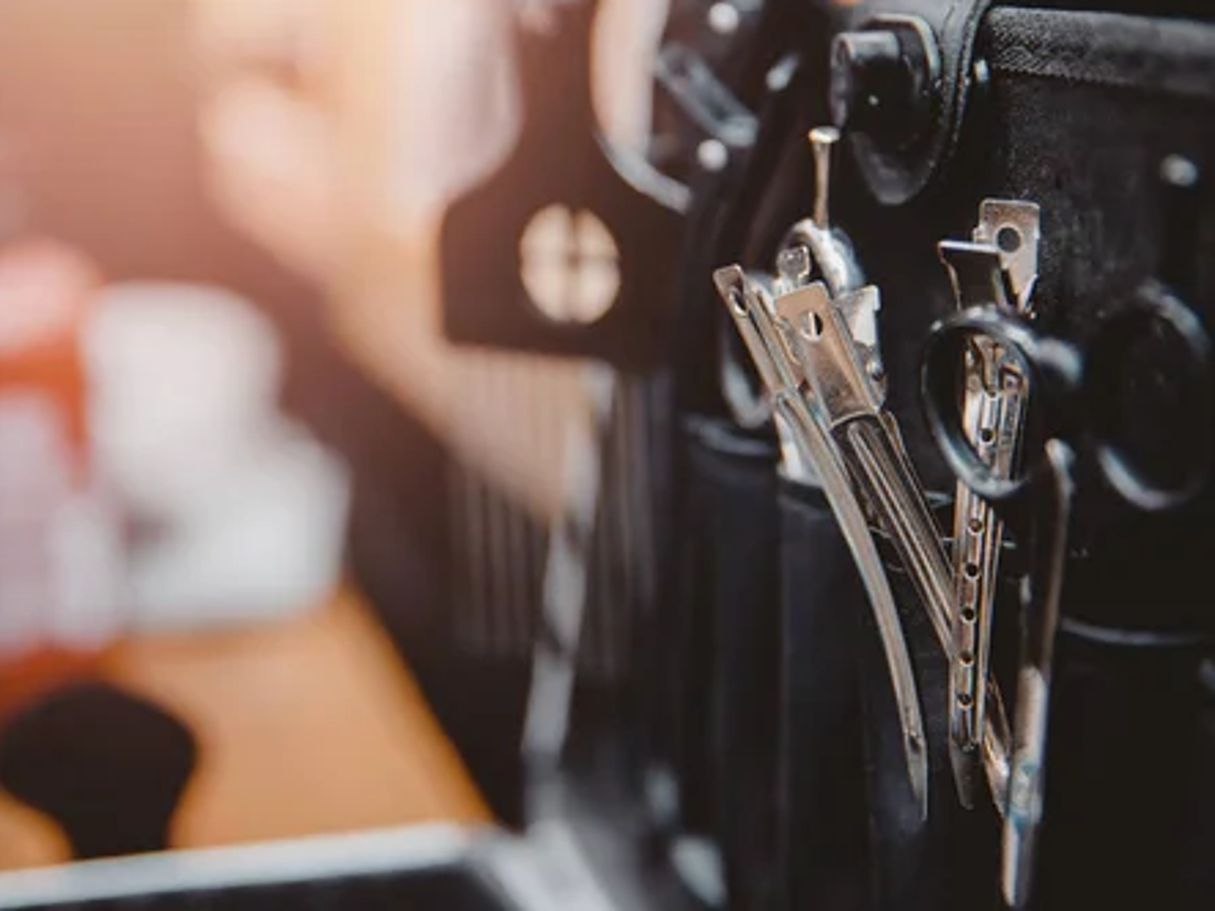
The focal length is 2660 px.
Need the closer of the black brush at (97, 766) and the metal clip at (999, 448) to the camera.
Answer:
The metal clip
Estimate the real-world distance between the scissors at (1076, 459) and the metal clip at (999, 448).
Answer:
About 0.012 m
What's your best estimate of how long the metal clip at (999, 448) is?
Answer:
About 0.096 m
